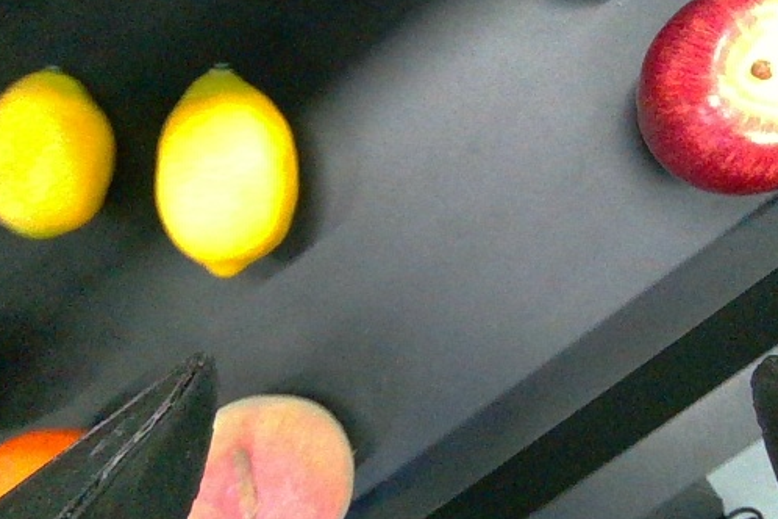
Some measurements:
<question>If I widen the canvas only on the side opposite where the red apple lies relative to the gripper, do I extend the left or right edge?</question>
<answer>Left.</answer>
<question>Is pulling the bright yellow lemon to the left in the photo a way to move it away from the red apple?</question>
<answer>Yes.</answer>
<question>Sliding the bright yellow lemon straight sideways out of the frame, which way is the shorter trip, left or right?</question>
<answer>Left.</answer>
